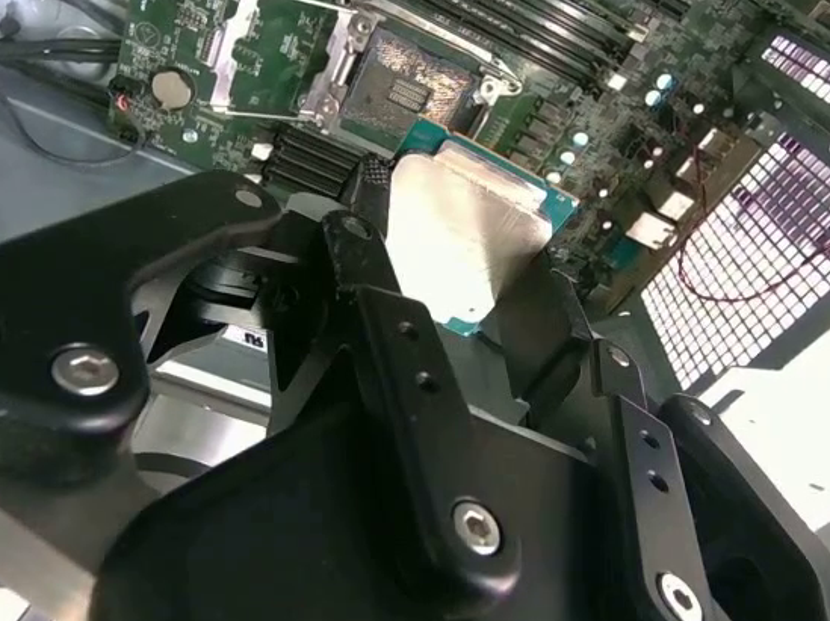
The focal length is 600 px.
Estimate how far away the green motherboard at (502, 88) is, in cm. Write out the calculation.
True size ~ 32.0 cm
Edges: (112, 88), (730, 88)
Size in pixels = 730 - 112 = 618 px
Distance from the camera = focal length * true size / size in pixels = 600 * 32.0 / 618 = 31.1 cm
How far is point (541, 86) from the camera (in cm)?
31.0
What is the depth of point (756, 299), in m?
0.260
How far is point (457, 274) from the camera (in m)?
0.146
